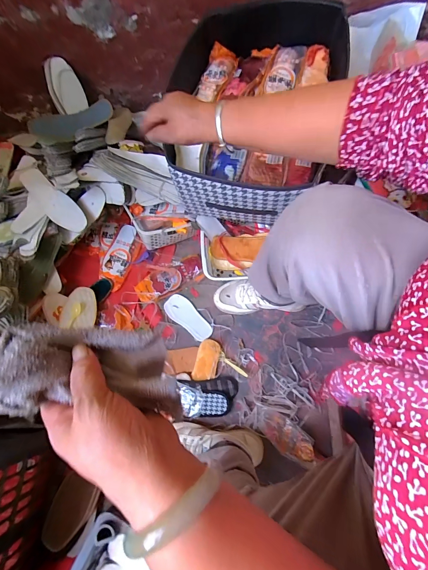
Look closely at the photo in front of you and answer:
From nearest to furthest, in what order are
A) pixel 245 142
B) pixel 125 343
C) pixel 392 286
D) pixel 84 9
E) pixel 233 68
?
1. pixel 125 343
2. pixel 392 286
3. pixel 245 142
4. pixel 233 68
5. pixel 84 9

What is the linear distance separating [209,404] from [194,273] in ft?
1.120

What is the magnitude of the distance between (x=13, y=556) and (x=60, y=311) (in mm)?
483

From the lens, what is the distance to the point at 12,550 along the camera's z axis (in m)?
0.516

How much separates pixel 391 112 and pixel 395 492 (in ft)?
1.093

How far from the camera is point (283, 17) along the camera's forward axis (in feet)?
2.067

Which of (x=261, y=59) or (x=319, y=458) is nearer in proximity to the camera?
(x=319, y=458)

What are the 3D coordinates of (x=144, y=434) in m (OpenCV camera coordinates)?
(-0.046, 0.100, 0.188)

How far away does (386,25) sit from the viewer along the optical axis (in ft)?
2.515

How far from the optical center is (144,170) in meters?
0.726

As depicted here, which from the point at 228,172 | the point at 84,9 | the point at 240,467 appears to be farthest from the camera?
the point at 84,9

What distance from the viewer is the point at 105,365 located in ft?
0.777

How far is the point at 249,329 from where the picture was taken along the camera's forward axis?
0.753 meters

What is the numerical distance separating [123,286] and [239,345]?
36.2 cm

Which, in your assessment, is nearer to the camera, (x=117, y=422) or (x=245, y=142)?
(x=117, y=422)

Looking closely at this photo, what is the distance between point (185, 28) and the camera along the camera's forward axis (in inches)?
32.47

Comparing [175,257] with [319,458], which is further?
[175,257]

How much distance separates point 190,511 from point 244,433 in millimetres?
507

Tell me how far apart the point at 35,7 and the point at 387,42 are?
0.925m

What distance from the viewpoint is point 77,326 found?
706mm

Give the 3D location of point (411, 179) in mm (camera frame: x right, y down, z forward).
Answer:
(217, -116, 309)

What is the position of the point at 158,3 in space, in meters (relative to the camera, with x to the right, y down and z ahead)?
(-0.153, -0.779, 0.776)

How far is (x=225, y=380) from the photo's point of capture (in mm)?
689
